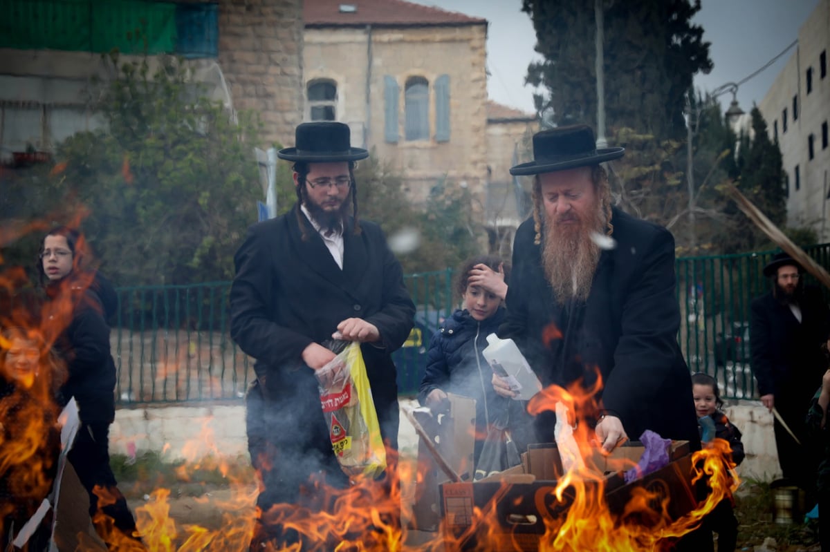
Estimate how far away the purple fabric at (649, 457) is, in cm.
308.2
